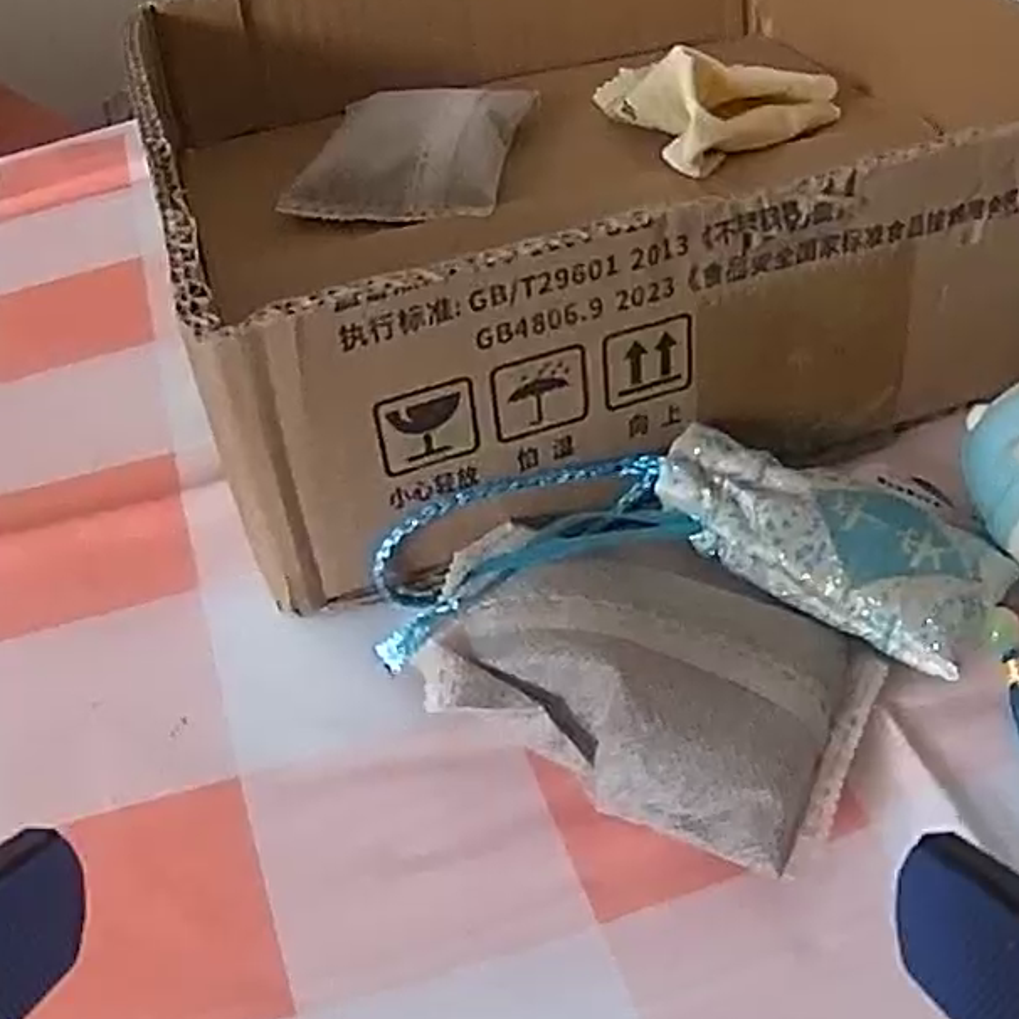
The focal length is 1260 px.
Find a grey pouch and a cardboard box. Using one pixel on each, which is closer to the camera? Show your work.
Grey pouch: pixel (705, 710), depth ~ 22.3 cm
Cardboard box: pixel (863, 278), depth ~ 26.4 cm
Comparison: 22.3 < 26.4
Closer to the camera: grey pouch
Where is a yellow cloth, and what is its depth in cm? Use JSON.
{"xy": [705, 103], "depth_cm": 36.8}
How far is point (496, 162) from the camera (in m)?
0.38
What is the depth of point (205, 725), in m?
0.26
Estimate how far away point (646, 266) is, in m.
0.24
